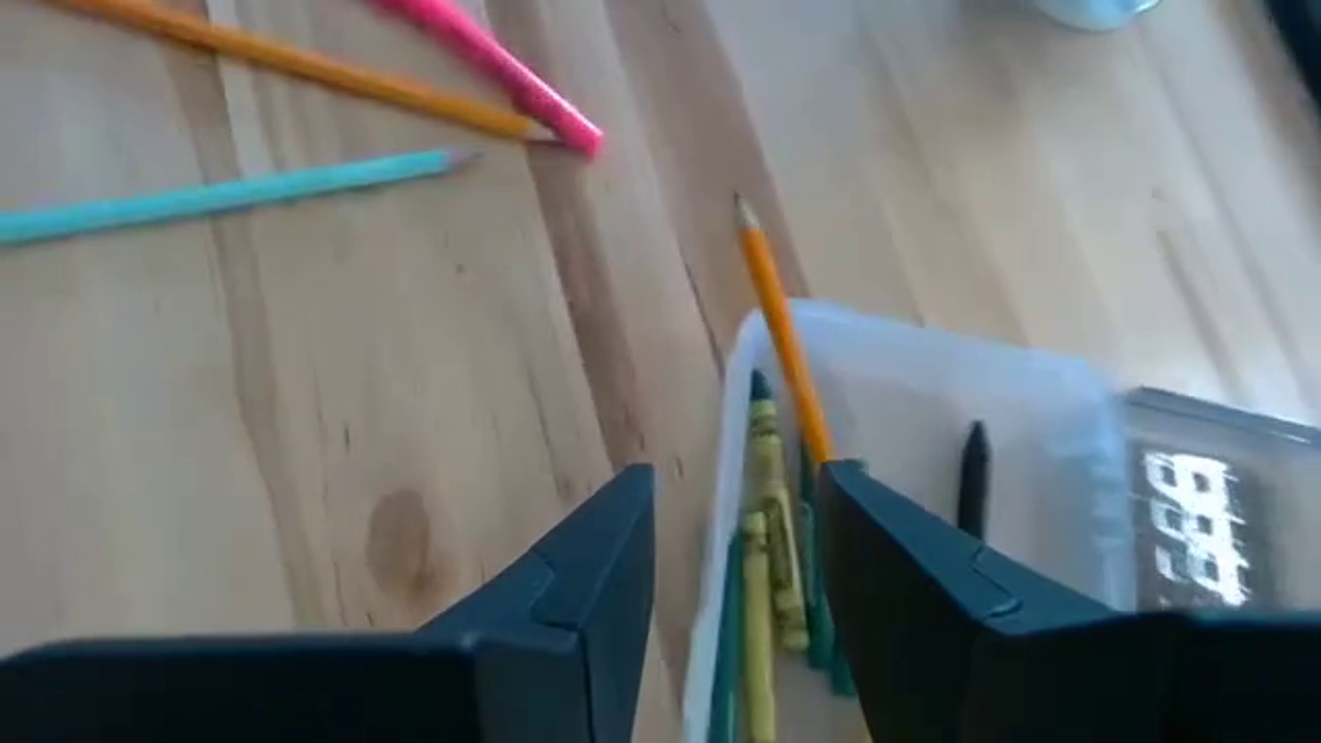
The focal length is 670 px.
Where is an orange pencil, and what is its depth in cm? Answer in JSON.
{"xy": [378, 83], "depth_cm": 22.2}
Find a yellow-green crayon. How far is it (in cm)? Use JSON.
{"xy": [764, 426], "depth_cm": 22.5}
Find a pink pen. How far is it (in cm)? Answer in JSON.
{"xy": [465, 44], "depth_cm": 23.6}
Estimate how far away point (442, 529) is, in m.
0.198
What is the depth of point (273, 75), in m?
0.217
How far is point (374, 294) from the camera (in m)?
0.209
